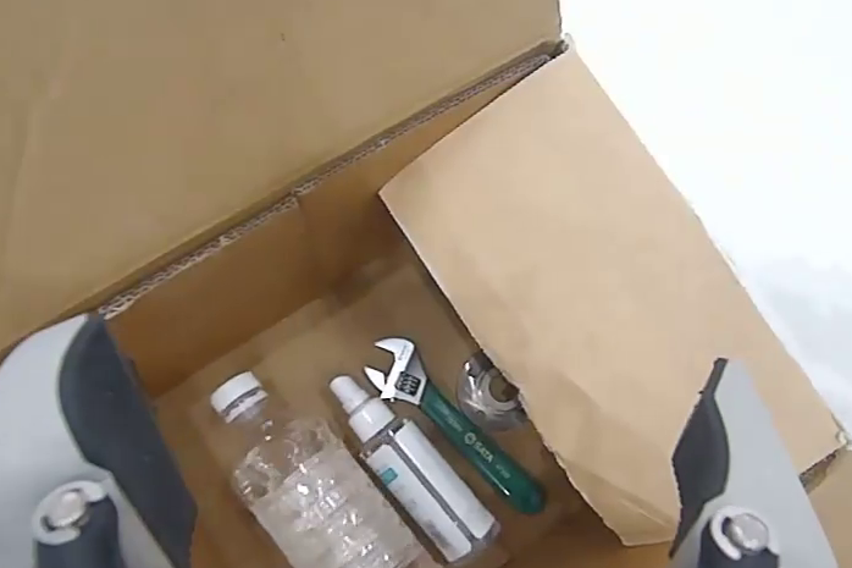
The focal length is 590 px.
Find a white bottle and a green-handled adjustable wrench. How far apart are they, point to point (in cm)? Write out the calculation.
White bottle: pixel (394, 450), depth ≈ 35.1 cm
Green-handled adjustable wrench: pixel (405, 382), depth ≈ 37.3 cm
Gap across the image ≈ 3.9 cm
Depth gap = 37.3 − 35.1 = 2.2 cm
Straight-line distance = √(gap across the image² + depth gap²) = √(3.9² + 2.2²) = 4.5 cm
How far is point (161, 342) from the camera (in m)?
0.296
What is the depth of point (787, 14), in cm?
49.8
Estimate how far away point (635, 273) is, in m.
0.273
